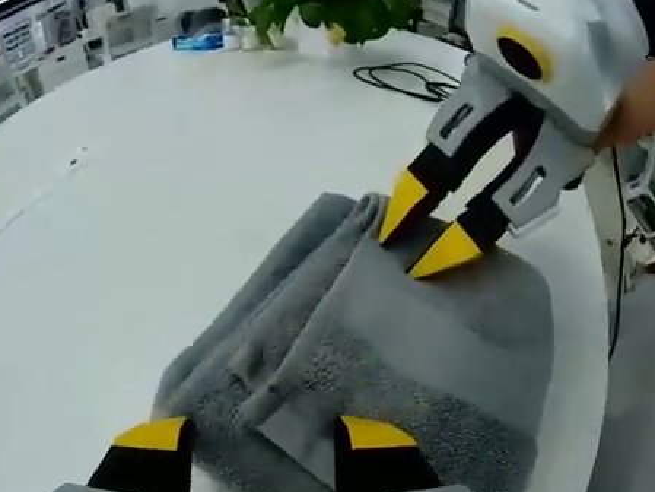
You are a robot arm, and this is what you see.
I'd like the distance from the camera to the spot at pixel [70, 240]. (Unit: inches) Use a full sentence.
Answer: The spot at pixel [70, 240] appears at a camera distance of 7.6 inches.
I'd like the distance from the camera to the spot at pixel [314, 300]. (Unit: inches) Use a full sentence.
Answer: The spot at pixel [314, 300] appears at a camera distance of 6.4 inches.
I'd like the distance from the camera to the spot at pixel [73, 327]. (Unit: inches) Use a full sentence.
Answer: The spot at pixel [73, 327] appears at a camera distance of 5.7 inches.
